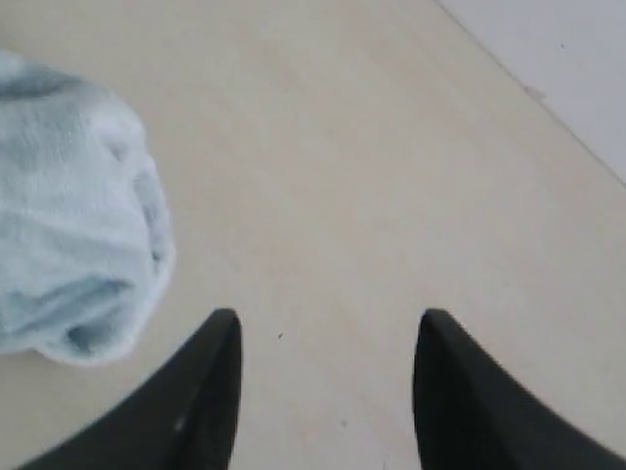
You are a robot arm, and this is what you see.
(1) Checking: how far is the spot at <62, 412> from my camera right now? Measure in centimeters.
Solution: 40.3 cm
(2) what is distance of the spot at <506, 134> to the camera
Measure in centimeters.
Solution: 55.5 cm
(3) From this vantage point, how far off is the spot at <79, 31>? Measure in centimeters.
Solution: 49.6 cm
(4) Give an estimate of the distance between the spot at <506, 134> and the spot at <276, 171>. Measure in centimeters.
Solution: 22.3 cm
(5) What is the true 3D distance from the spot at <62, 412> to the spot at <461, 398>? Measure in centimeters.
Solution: 37.0 cm
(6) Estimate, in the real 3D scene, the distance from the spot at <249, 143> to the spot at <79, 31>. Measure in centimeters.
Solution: 16.6 cm
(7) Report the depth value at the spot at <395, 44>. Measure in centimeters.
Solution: 56.9 cm
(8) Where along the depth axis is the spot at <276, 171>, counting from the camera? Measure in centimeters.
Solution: 49.2 cm
